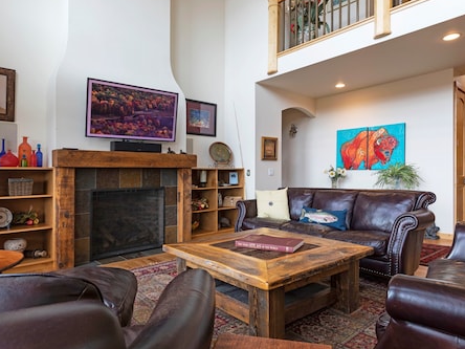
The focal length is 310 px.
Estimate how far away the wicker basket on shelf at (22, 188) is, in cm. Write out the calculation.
Edges: (7, 186), (33, 186)
True span ≈ 26.6 cm
Apparent span = 33 - 7 = 26 px
Distance from the camera = focal length * true span / apparent span = 310 * 26.6 / 26 = 317.2 cm
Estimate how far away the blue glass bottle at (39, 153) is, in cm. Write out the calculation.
Edges: (38, 143), (40, 167)
True span ≈ 26.4 cm
Apparent span = sqrt((40 - 38)^2 + (167 - 143)^2) = 24 px
Distance from the camera = focal length * true span / apparent span = 310 * 26.4 / 24 = 341.0 cm
